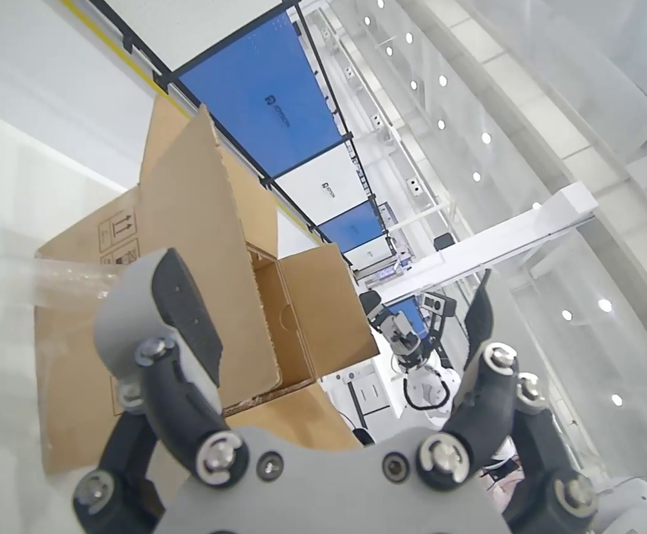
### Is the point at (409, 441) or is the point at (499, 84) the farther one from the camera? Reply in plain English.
Depth comparison of the point at (409, 441) and the point at (499, 84): the farther is the point at (499, 84).

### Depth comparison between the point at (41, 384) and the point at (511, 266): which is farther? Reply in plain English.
As for the point at (41, 384) and the point at (511, 266), the farther away is the point at (511, 266).

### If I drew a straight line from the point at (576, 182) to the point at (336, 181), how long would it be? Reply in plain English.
The straight-line distance between the point at (576, 182) and the point at (336, 181) is 3.50 m.

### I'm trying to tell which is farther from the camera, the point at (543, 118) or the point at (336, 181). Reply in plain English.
Of the point at (543, 118) and the point at (336, 181), the more remote from the camera is the point at (543, 118).

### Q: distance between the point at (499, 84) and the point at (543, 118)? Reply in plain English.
The point at (543, 118) lies at a distance from the point at (499, 84) of about 0.91 m.

